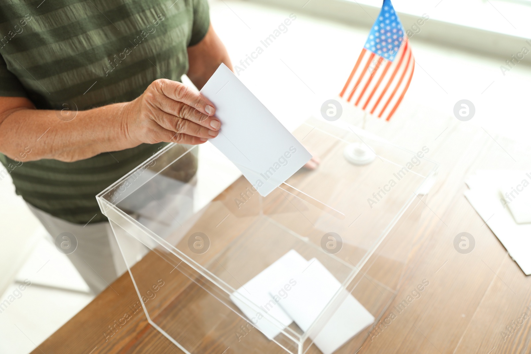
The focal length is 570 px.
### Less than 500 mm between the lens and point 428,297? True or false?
False.

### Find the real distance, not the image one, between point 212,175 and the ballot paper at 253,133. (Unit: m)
Between point 212,175 and the ballot paper at 253,133, the distance is 0.251 m.

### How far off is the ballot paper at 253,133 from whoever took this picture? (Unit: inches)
The camera sees the ballot paper at 253,133 at a depth of 33.2 in.

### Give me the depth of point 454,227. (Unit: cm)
The estimated depth of point 454,227 from the camera is 109.8 cm.

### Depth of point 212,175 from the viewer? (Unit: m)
The depth of point 212,175 is 1.072 m.

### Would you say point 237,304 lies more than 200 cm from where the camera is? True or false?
False.

